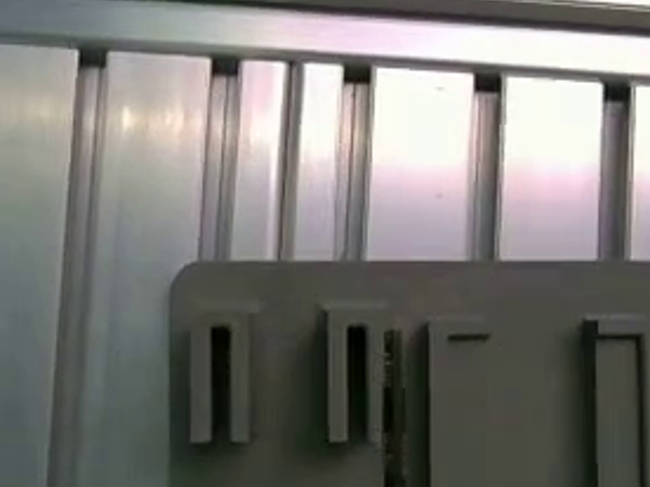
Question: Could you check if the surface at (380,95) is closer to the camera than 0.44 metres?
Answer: yes

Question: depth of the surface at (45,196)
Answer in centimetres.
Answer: 27.5 centimetres

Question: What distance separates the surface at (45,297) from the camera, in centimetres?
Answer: 27.1 centimetres

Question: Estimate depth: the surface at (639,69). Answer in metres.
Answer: 0.285 metres

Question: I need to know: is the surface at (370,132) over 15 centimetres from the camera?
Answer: yes

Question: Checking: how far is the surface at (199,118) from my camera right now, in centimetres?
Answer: 27.9 centimetres

